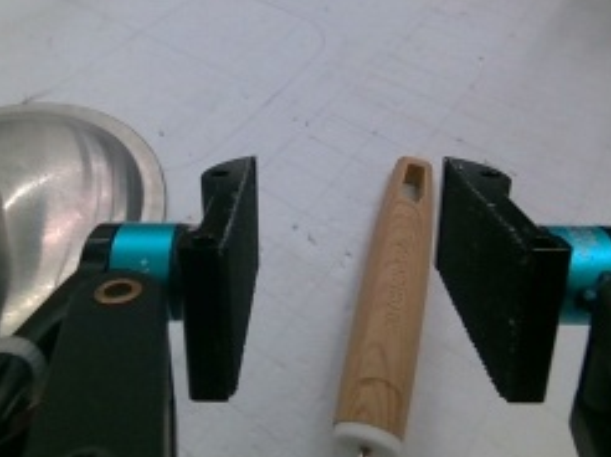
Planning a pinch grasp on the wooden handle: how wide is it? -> 22 mm
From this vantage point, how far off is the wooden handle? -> 183 mm
